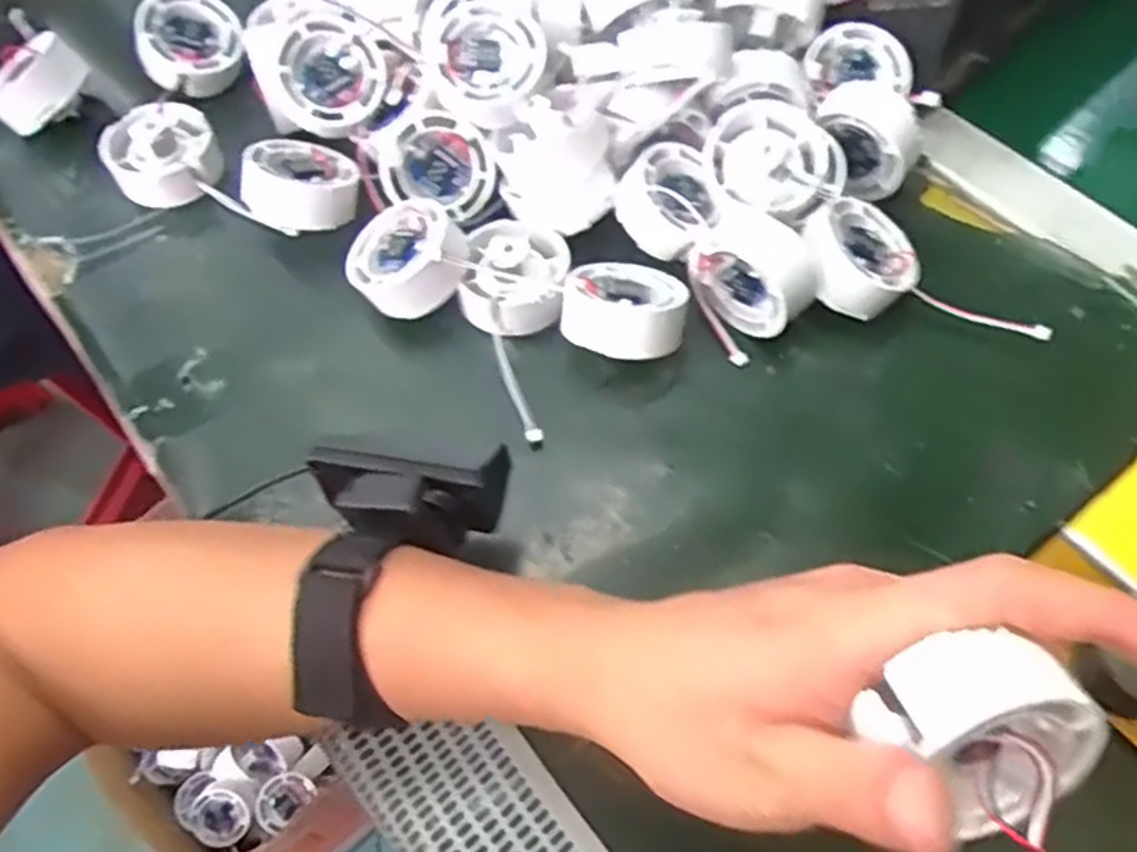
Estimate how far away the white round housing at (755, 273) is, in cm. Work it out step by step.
Opposite edges: (712, 227), (799, 315)
Real span ≈ 5.7 cm
Span in the image = sqrt((799 - 712)^2 + (315 - 227)^2) = 124 px
Focal length ≈ 870 px
Depth = focal length * real span / span in the image = 870 * 5.7 / 124 = 40.0 cm
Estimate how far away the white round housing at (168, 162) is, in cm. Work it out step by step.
Opposite edges: (98, 155), (222, 155)
Real span ≈ 6.8 cm
Span in the image = 222 - 98 = 124 px
Depth = focal length * real span / span in the image = 870 * 6.8 / 124 = 47.7 cm
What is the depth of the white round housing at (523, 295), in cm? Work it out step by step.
Opposite edges: (512, 220), (512, 337)
Real span ≈ 5.7 cm
Span in the image = 337 - 220 = 117 px
Depth = focal length * real span / span in the image = 870 * 5.7 / 117 = 42.4 cm
